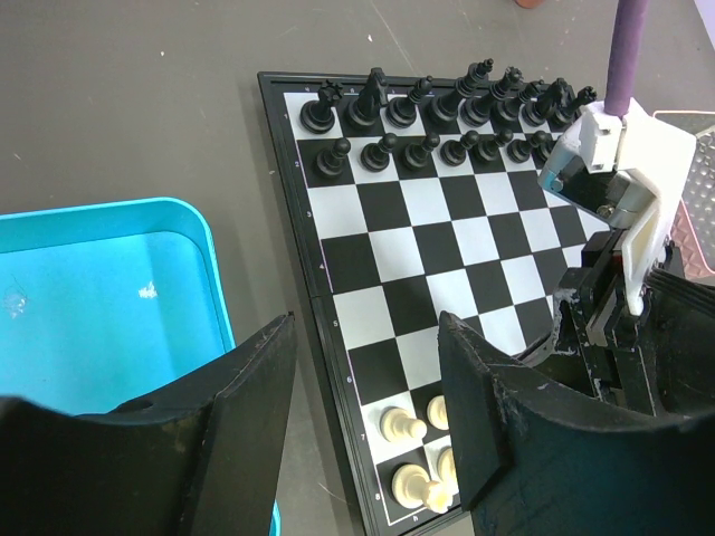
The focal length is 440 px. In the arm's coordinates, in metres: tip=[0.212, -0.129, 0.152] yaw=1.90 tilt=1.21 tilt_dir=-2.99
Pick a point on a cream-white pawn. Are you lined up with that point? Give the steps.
Cream-white pawn: pixel (413, 488)
Spot straight below the gripper: (276, 360)
Error right in the image ≈ 0.075 m
Error up in the image ≈ -0.073 m
Image right, in the arm's axes = (cos(yaw), sin(yaw)) = (cos(1.90), sin(1.90)) = (-0.323, 0.946)
Image up, in the arm's axes = (-sin(yaw), cos(yaw)) = (-0.946, -0.323)
Move = error right · image right + error up · image up = 0.075 · (-0.323, 0.946) + (-0.073) · (-0.946, -0.323) = (0.045, 0.095) m
Goal = tip + move = (0.212, -0.129) + (0.045, 0.095) = (0.257, -0.034) m
Length of the move = √(0.045² + 0.095²) = 0.105 m
Lined up (within 0.02 m)? 0.105 ≥ 0.02, so no
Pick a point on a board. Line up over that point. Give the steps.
Board: pixel (400, 246)
Spot straight below the gripper: (276, 360)
Error right in the image ≈ 0.078 m
Error up in the image ≈ 0.079 m
Image right, in the arm's axes = (cos(yaw), sin(yaw)) = (cos(1.90), sin(1.90)) = (-0.323, 0.946)
Image up, in the arm's axes = (-sin(yaw), cos(yaw)) = (-0.946, -0.323)
Move = error right · image right + error up · image up = 0.078 · (-0.323, 0.946) + 0.079 · (-0.946, -0.323) = (-0.100, 0.048) m
Goal = tip + move = (0.212, -0.129) + (-0.100, 0.048) = (0.112, -0.081) m
Length of the move = √((-0.100)² + 0.048²) = 0.111 m
Lined up before the move (within 0.02 m)? 0.111 ≥ 0.02, so no
